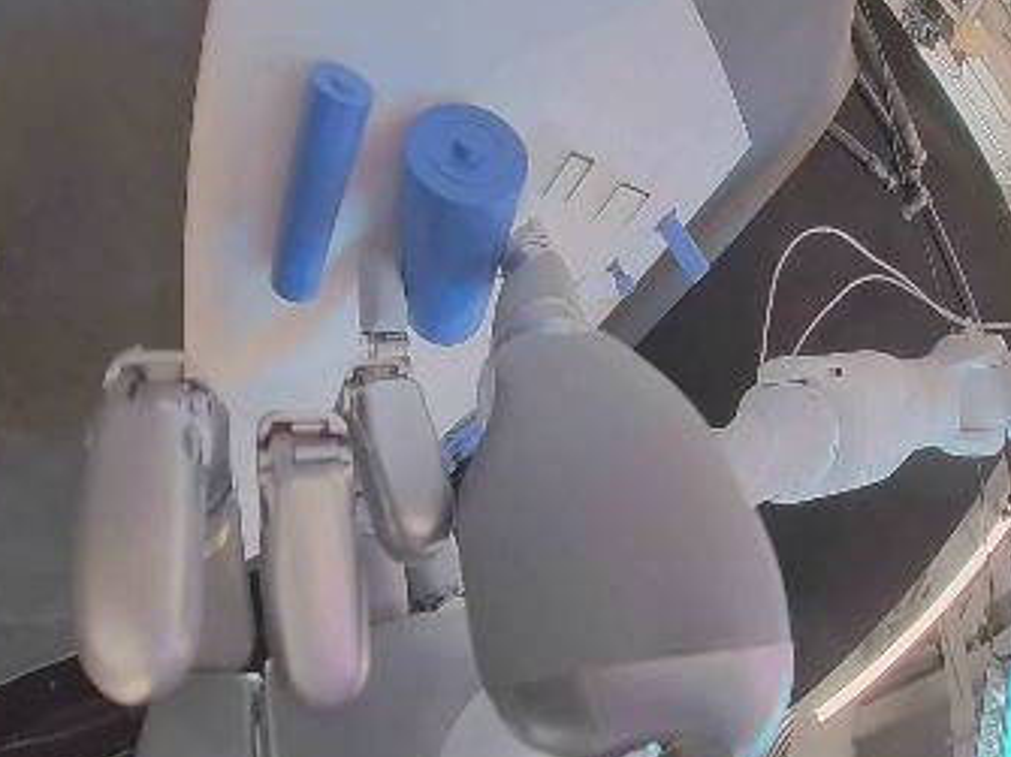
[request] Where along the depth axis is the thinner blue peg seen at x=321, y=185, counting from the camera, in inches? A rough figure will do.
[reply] 3
